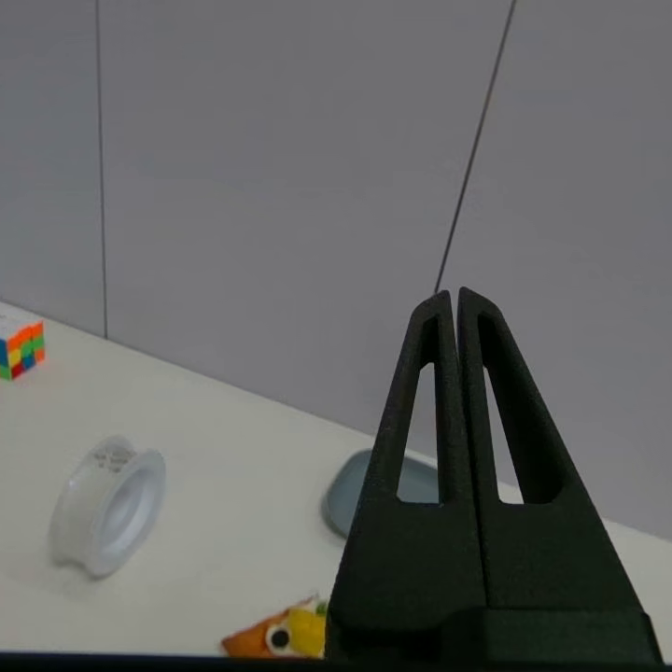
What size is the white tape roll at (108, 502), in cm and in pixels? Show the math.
Real span ~ 9.4 cm
Edge pixels: (82, 565), (133, 449)
Span in the image = sqrt((133 - 82)**2 + (565 - 449)**2) = 127 px
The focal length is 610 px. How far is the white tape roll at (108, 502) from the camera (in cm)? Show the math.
Distance = focal length * real span / span in the image = 610 * 9.4 / 127 = 45.1 cm
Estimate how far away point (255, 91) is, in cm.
58.6
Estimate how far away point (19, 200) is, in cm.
72.6
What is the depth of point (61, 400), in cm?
67.1
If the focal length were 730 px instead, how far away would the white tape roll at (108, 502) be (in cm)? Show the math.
Distance = focal length * real span / span in the image = 730 * 9.4 / 127 = 54.0 cm
